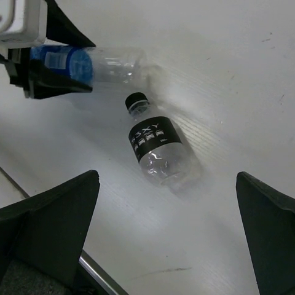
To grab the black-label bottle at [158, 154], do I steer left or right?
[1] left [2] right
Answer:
1
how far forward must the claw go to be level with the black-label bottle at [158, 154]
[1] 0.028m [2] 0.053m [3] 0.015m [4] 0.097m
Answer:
4
